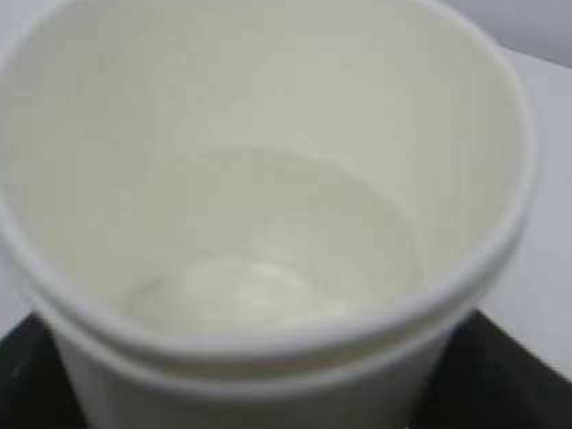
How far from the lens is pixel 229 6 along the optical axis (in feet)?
0.350

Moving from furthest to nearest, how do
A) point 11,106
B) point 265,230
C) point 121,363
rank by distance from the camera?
point 265,230, point 11,106, point 121,363

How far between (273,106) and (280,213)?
0.079ft

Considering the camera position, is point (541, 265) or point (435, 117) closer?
point (435, 117)

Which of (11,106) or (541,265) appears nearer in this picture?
(11,106)

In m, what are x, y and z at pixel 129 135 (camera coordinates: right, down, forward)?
(-0.027, -0.013, 0.112)

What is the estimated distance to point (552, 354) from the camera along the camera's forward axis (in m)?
0.177

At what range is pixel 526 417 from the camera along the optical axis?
0.080m

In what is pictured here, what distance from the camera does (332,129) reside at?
117 millimetres

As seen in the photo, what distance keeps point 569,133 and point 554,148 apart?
0.051 feet

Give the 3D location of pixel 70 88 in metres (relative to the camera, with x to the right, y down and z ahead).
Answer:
(-0.032, -0.019, 0.098)

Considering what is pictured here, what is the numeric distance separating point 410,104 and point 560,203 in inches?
5.71

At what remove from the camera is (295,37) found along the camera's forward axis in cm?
10.9

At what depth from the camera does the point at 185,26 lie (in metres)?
0.107

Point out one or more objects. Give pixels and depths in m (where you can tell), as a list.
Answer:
- little water [268, 273]
- cup [254, 233]: 0.137 m

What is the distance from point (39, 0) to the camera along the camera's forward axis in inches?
13.08

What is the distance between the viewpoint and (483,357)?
93 mm

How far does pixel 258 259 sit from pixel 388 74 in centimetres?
5.3
